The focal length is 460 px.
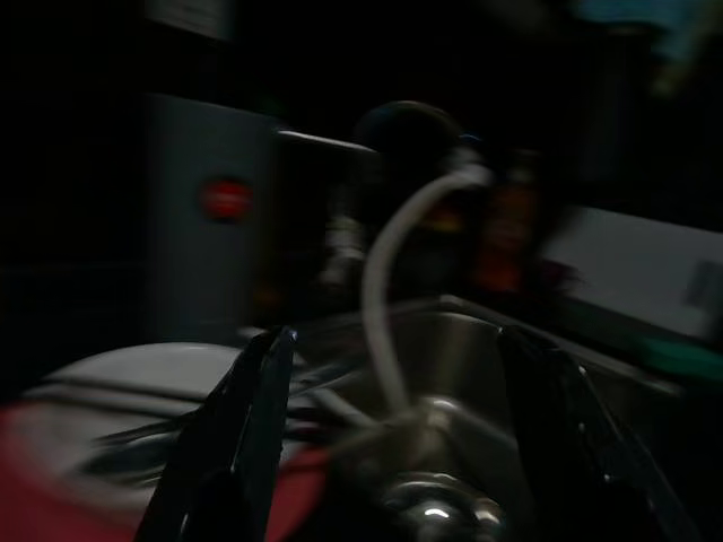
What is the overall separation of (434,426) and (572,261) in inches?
16.89

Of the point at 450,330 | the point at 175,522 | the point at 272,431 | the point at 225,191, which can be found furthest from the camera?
the point at 450,330

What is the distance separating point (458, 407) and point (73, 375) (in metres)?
0.520

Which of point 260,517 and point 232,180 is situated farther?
point 232,180

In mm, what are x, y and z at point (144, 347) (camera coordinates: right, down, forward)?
(-150, 53, 313)

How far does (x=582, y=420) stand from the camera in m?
0.073

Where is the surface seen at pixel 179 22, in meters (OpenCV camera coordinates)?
(-0.166, -0.222, 0.408)

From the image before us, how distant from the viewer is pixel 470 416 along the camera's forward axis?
0.655 meters

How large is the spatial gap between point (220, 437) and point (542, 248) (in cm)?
84.5

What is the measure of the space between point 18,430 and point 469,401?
1.799 ft

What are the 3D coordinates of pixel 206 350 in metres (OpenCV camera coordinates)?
(-0.114, 0.058, 0.331)

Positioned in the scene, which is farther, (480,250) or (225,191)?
(480,250)

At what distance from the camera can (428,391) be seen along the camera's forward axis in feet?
2.245

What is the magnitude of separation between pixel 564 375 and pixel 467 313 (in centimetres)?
62.8

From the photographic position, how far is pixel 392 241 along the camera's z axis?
1.664 ft

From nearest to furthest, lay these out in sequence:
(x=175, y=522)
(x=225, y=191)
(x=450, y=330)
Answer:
(x=175, y=522) → (x=225, y=191) → (x=450, y=330)

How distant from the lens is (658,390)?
589mm

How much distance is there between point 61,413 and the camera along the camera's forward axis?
257 millimetres

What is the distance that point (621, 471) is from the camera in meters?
0.064

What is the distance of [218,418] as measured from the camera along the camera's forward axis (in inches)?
2.88

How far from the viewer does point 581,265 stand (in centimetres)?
85.9

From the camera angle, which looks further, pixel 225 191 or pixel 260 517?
pixel 225 191
